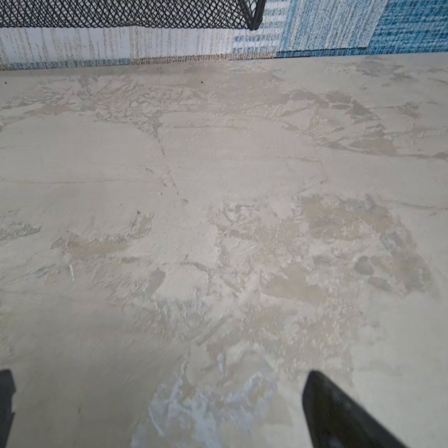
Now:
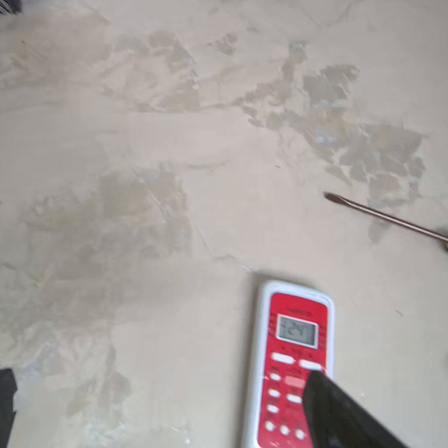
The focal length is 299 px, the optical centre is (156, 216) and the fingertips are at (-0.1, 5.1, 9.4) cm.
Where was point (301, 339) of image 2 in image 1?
out of view
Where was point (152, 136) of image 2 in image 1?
[351, 170]
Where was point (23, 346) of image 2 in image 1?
[226, 371]
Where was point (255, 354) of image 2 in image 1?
out of view
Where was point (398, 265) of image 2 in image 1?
out of view
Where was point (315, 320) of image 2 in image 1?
out of view
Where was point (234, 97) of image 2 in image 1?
[435, 151]
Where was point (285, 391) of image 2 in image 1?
out of view
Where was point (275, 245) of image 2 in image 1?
out of view
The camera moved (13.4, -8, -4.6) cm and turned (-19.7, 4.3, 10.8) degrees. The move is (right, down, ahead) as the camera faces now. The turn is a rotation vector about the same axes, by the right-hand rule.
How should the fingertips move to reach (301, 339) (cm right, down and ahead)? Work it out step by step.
Same point in image 1: out of view, so can't triangulate
Estimated depth: about 21.0 cm
Right of the camera: about 10.3 cm
Down from the camera: about 8.1 cm
From the fingertips = (right, down, depth) - fingertips = (10.3, 8.1, 21.0) - (-0.1, 5.1, 9.4) = (10.4, 3.0, 11.6) cm
Between the fingers? no
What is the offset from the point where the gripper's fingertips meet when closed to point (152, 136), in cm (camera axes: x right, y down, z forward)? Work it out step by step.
Same point in image 1: (351, 170)
Lens distortion: small
With the camera's turn undone = (351, 170) rotated by (19.7, -4.3, -10.8) degrees = (322, 20)
Parallax in x = 322 - 152 = 170 px
Pixels from centre = 322 - 156 = 166 px
Depth = (focal length * move right - pixels from centre * move ahead) / parallax = (299 * 13.4 - 166 * (-4.6)) / 170 = (4006.6 - (-763.6)) / 170 = 4770.2 / 170 = 28.1 cm
Right of the camera: about -0.3 cm
Down from the camera: about -7.1 cm
From the fingertips = (right, down, depth) - fingertips = (-0.3, -7.1, 28.1) - (-0.1, 5.1, 9.4) = (-0.2, -12.2, 18.7) cm
Between the fingers? no
